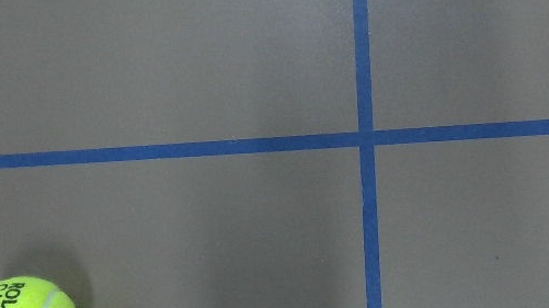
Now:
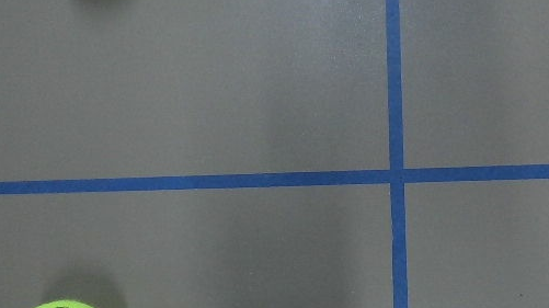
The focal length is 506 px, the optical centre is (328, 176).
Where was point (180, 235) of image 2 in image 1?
[143, 207]
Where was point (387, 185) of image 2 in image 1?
[356, 149]
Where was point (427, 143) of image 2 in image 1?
[397, 102]
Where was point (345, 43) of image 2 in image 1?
[309, 1]
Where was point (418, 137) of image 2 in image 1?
[387, 97]
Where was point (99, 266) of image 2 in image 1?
[61, 242]
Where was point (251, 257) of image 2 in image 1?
[217, 227]
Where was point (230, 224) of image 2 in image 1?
[195, 194]
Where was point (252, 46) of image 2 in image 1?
[212, 7]
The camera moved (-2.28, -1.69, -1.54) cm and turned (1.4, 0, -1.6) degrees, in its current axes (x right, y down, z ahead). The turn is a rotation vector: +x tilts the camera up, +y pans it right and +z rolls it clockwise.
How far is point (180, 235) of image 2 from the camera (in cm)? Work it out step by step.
In image 1: (143, 207)
Lens distortion: small
Corrected for the turn = (143, 207) rotated by (-1.4, 0, 1.6) degrees = (142, 214)
Shift in x = 142 - 180 = -38 px
Pixels from centre = 142 - 328 = -186 px
Depth = (focal length × move right - pixels from centre × move ahead) / shift = (506 × (-2.28) - (-186) × (-1.54)) / (-38) = (-1153.68 - 286.44) / (-38) = -1440.12 / (-38) = 37.9 cm
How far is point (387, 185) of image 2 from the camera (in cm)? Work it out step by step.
In image 1: (356, 149)
Lens distortion: small
Corrected for the turn = (356, 149) rotated by (-1.4, 0, 1.6) degrees = (357, 162)
Shift in x = 357 - 387 = -30 px
Pixels from centre = 357 - 328 = 29 px
Depth = (focal length × move right - pixels from centre × move ahead) / shift = (506 × (-2.28) - 29 × (-1.54)) / (-30) = (-1153.68 - (-44.66)) / (-30) = -1109.02 / (-30) = 37.0 cm
